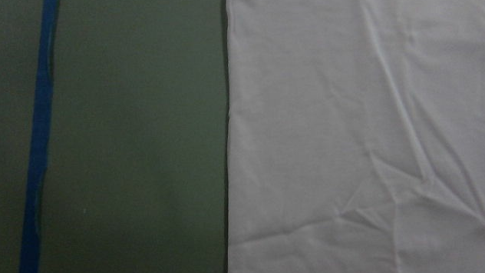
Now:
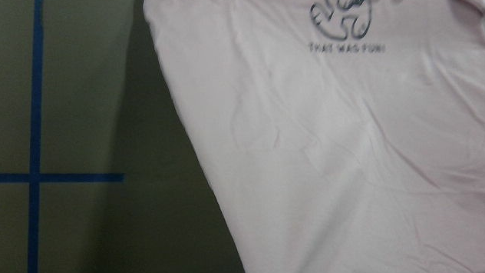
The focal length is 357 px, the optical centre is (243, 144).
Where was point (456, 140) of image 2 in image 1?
out of view
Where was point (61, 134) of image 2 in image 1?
out of view
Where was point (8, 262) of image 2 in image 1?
out of view
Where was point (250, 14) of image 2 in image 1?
out of view
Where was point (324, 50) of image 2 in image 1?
out of view
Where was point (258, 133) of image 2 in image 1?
out of view
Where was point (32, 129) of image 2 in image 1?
out of view
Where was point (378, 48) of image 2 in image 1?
out of view
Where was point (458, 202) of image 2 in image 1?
out of view
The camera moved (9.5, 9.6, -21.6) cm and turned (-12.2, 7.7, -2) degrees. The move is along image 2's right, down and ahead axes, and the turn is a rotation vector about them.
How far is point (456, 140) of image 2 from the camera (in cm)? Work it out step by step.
Same point in image 1: out of view, so can't triangulate
Depth ≈ 41.9 cm
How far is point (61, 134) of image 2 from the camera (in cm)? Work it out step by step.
Same point in image 1: out of view, so can't triangulate
Depth ≈ 39.8 cm
